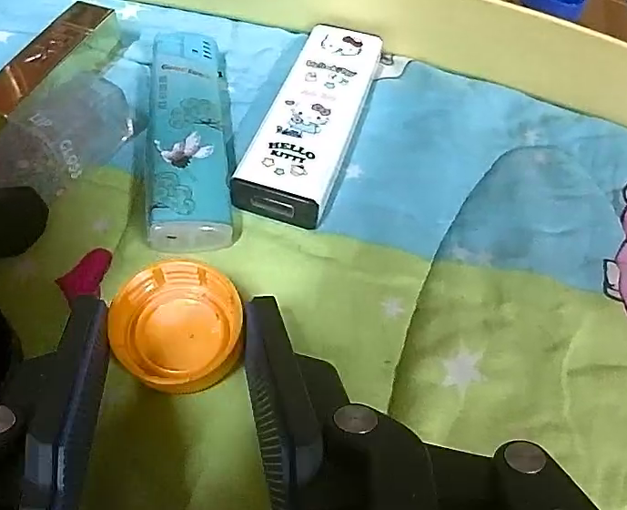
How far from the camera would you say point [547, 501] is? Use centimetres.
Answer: ~7 cm
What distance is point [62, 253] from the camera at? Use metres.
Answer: ~0.14 m
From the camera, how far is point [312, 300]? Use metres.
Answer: ~0.14 m
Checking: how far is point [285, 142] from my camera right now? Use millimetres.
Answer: ~153 mm
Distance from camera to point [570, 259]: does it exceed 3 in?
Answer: yes
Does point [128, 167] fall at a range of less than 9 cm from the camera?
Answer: no
